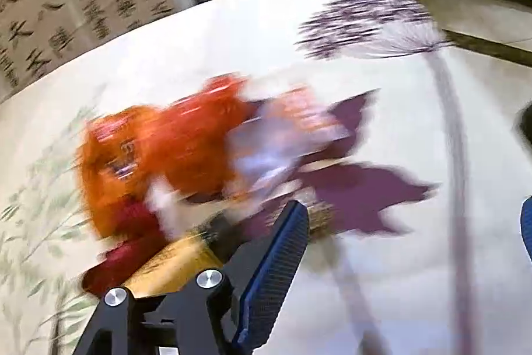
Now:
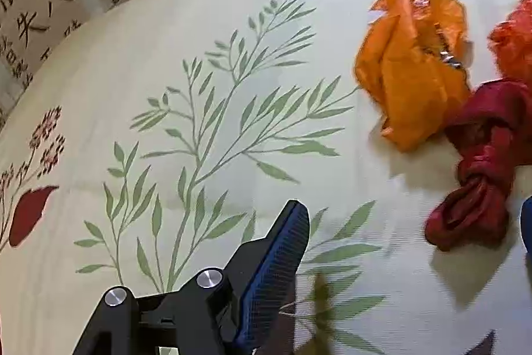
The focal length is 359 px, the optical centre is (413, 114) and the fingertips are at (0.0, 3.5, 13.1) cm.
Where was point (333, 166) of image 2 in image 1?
[83, 246]
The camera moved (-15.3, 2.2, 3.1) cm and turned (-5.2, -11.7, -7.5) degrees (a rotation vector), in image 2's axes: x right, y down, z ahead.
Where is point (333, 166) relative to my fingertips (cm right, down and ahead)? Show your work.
In image 1: (83, 246)
Lens distortion: too large to triangulate
Depth ≈ 15.5 cm
Right of the camera = (x − centre x) × depth / focal length = (333 − 413) × 15.5 / 359 = -3.5 cm
Down from the camera = (y − centre y) × depth / focal length = (166 − 114) × 15.5 / 359 = 2.2 cm
Offset = (right, down, depth) − fingertips = (-3.5, 2.2, 15.5) − (0.0, 3.5, 13.1) = (-3.5, -1.3, 2.4) cm
Between the fingers? no
